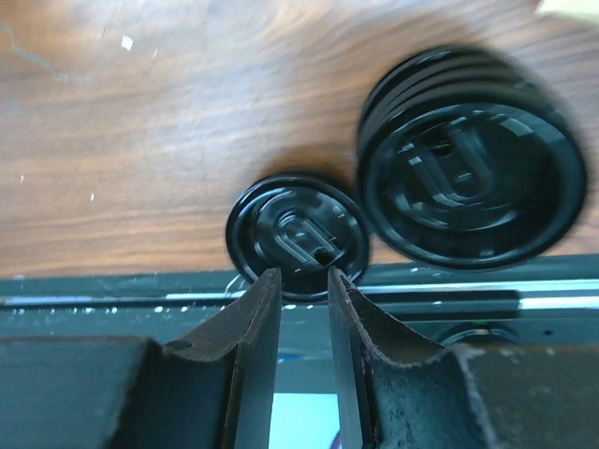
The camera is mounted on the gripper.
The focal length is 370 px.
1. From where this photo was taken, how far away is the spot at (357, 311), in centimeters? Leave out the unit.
10.3
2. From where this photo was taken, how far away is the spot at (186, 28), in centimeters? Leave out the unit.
19.3
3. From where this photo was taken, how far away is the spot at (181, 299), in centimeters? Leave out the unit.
30.9
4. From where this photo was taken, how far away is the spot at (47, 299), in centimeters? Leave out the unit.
32.4
